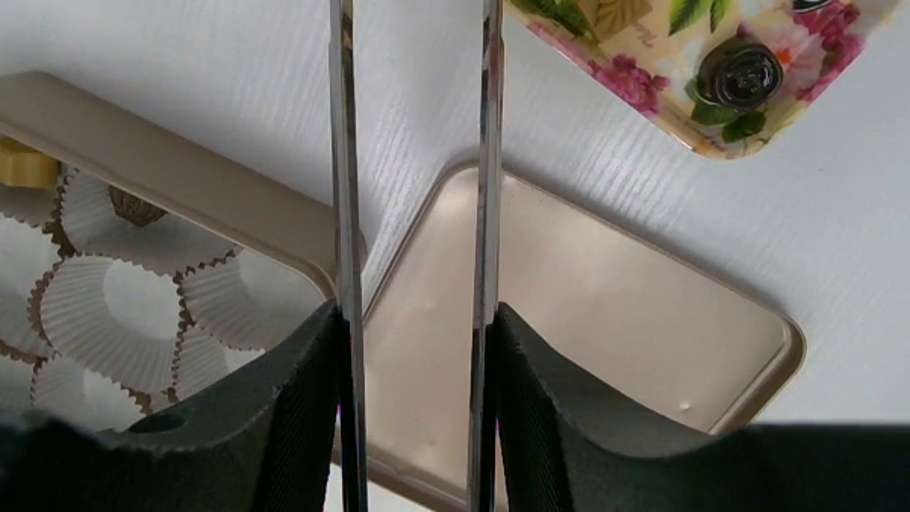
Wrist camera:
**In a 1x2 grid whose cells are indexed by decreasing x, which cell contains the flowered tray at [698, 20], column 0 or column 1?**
column 0

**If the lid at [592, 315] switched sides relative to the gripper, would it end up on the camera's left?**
yes

